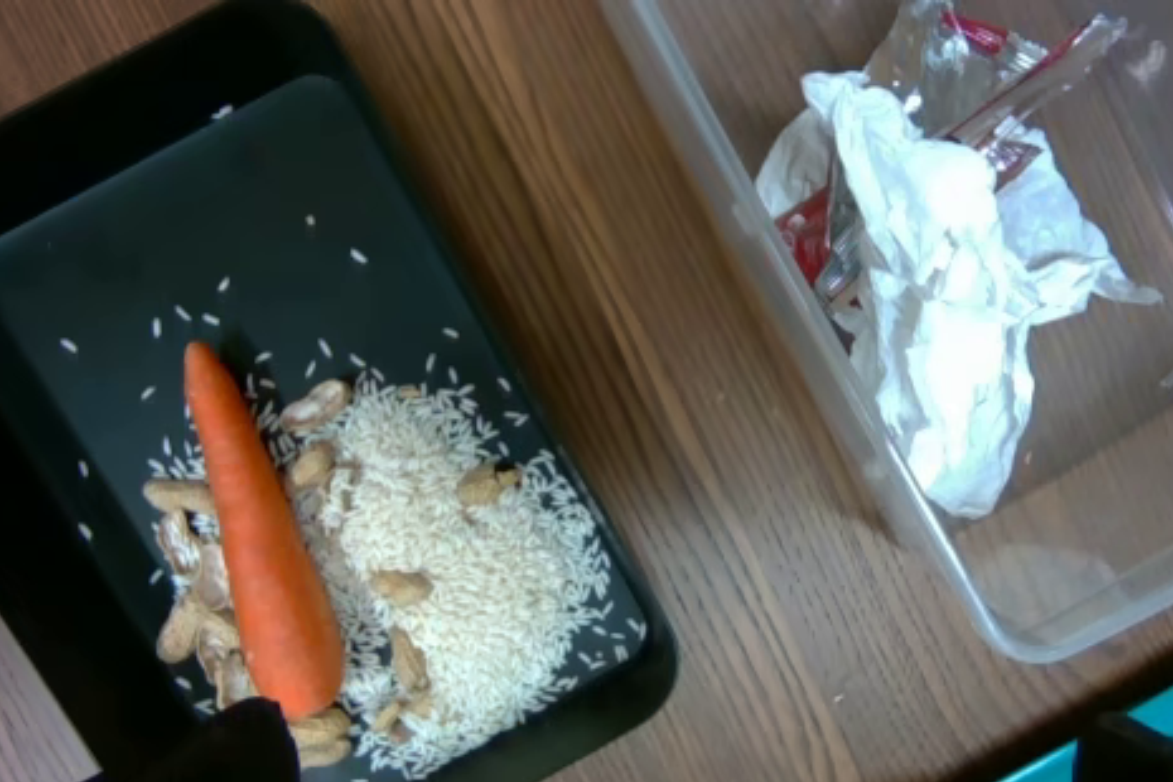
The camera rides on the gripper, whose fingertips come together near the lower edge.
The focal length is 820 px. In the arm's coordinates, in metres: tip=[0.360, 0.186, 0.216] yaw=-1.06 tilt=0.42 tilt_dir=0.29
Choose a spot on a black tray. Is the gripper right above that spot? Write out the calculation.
Black tray: at (119, 198)
Spot straight below the gripper: (627, 518)
Error right in the image ≈ -0.183 m
Error up in the image ≈ 0.116 m
Image right, in the arm's axes = (cos(yaw), sin(yaw)) = (cos(-1.06), sin(-1.06)) = (0.489, -0.872)
Image up, in the arm's axes = (-sin(yaw), cos(yaw)) = (0.872, 0.489)
Move = error right * image right + error up * image up = -0.183 * (0.489, -0.872) + 0.116 * (0.872, 0.489) = (0.012, 0.216) m
Goal = tip + move = (0.360, 0.186) + (0.012, 0.216) = (0.372, 0.402) m
Length of the move = sqrt(0.012^2 + 0.216^2) = 0.216 m
Lined up (within 0.02 m)? 0.216 >= 0.02, so no
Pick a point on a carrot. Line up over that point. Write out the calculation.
Carrot: at (276, 589)
Spot straight below the gripper: (627, 518)
Error right in the image ≈ -0.121 m
Error up in the image ≈ -0.021 m
Image right, in the arm's axes = (cos(yaw), sin(yaw)) = (cos(-1.06), sin(-1.06)) = (0.489, -0.872)
Image up, in the arm's axes = (-sin(yaw), cos(yaw)) = (0.872, 0.489)
Move = error right * image right + error up * image up = -0.121 * (0.489, -0.872) + (-0.021) * (0.872, 0.489) = (-0.077, 0.095) m
Goal = tip + move = (0.360, 0.186) + (-0.077, 0.095) = (0.283, 0.281) m
Length of the move = sqrt((-0.077)^2 + 0.095^2) = 0.122 m
Lined up before the move (within 0.02 m)? 0.122 >= 0.02, so no
